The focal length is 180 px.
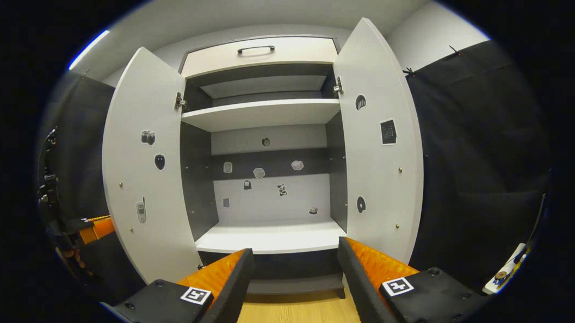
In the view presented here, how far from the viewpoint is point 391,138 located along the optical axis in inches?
5.70

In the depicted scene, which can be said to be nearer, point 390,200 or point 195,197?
point 390,200

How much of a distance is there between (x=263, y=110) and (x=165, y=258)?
0.319 metres

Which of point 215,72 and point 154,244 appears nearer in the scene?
point 154,244

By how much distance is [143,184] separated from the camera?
16.7cm

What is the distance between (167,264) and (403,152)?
0.336m

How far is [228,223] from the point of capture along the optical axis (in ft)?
1.343

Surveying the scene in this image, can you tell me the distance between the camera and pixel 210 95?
15.57 inches

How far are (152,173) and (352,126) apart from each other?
29.5 centimetres

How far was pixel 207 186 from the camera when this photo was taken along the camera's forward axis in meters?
0.387

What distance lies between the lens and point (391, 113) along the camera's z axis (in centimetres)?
13.9

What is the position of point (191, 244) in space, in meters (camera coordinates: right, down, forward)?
(-0.182, 0.172, 0.254)

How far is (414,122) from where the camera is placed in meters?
0.113

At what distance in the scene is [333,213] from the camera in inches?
16.16

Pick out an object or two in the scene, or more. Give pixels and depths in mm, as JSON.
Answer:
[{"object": "cabinet", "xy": [267, 115], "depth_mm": 321}]

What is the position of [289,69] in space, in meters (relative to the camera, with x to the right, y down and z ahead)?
(0.004, -0.203, 0.295)

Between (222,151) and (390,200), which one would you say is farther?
(222,151)

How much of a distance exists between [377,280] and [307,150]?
1.304 feet
